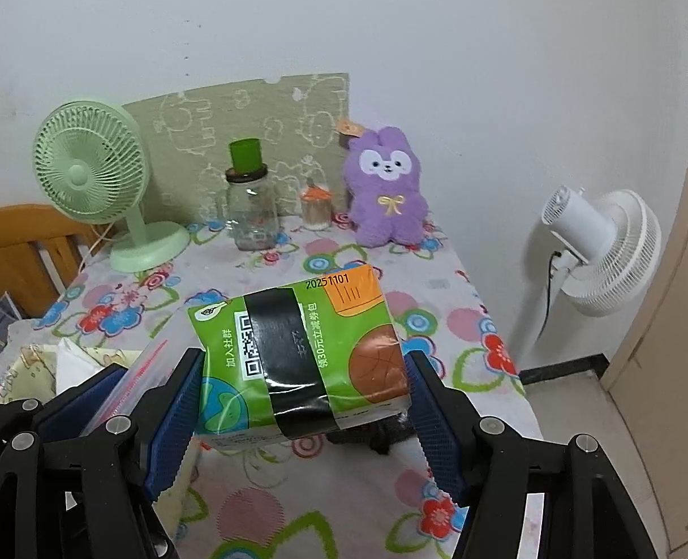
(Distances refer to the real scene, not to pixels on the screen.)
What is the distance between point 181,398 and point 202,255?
0.552 m

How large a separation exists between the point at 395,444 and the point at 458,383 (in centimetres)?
10.4

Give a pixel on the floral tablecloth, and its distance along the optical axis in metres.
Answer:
[365, 490], 0.265 metres

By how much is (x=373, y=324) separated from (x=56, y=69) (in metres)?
0.848

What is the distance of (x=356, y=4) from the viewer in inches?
19.09

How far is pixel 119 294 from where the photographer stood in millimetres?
500

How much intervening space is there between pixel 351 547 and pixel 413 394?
213 mm

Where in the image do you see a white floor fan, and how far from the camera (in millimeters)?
(602, 253), 575 millimeters

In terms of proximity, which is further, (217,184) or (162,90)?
(217,184)

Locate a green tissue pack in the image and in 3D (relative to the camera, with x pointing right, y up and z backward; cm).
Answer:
(302,366), at (-1.3, -2.8, -11.0)

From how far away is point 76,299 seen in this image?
0.484 meters

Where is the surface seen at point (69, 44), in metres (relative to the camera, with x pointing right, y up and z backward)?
(-0.559, 0.495, -0.431)

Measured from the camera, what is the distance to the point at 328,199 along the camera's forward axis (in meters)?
0.629

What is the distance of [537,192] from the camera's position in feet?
2.363

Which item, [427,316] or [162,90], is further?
[162,90]

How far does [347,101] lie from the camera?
1.954 feet

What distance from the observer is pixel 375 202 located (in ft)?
1.881

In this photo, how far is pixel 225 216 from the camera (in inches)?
28.03

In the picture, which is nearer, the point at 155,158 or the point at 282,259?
the point at 282,259

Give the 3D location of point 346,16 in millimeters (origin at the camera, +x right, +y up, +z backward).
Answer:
(19, 471, -497)
